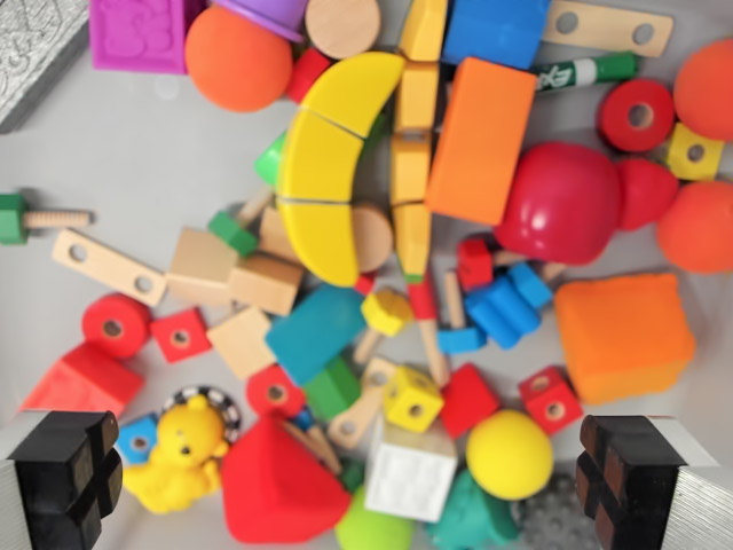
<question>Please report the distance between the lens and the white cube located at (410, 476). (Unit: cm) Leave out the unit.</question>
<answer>41.5</answer>
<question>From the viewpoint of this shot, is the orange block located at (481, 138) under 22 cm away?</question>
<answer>nope</answer>
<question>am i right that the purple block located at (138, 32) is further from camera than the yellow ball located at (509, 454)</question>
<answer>nope</answer>
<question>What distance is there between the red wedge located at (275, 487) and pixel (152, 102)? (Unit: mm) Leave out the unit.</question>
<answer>270</answer>
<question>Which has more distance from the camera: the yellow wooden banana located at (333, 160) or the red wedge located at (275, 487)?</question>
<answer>red wedge</answer>
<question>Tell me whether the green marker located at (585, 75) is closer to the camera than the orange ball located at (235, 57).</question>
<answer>nope</answer>
